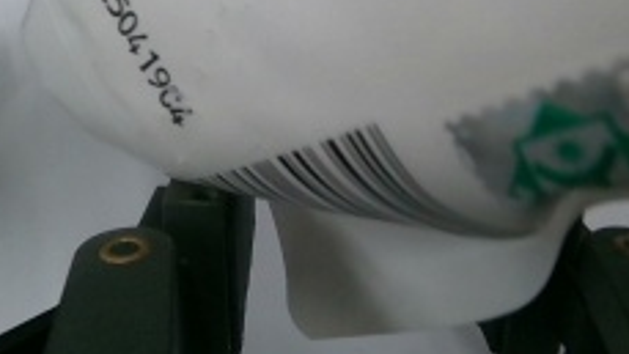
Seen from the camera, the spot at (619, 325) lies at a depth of 2.5 inches.
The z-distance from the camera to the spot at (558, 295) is 3.1 inches.
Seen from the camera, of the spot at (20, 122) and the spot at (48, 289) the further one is the spot at (20, 122).
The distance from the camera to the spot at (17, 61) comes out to 10.0 inches.
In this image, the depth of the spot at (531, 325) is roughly 3.2 inches.
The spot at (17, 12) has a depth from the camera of 11.0 inches.
